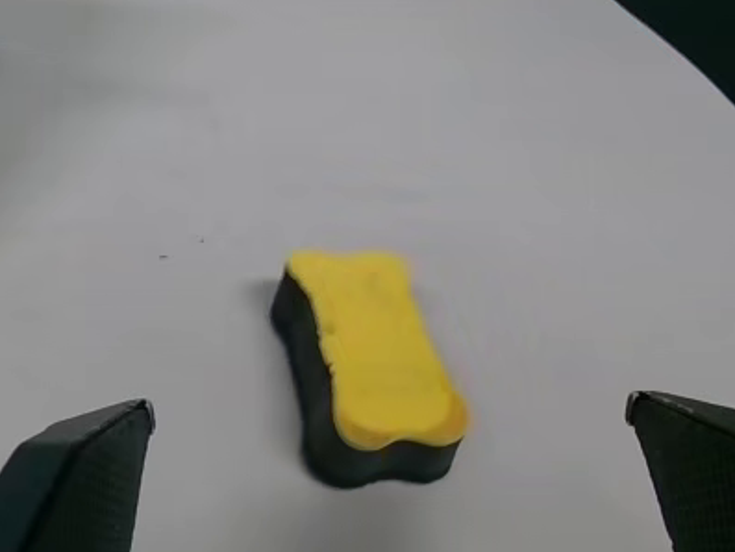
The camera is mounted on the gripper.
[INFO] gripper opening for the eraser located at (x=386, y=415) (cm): 3.5
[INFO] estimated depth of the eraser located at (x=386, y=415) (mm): 161
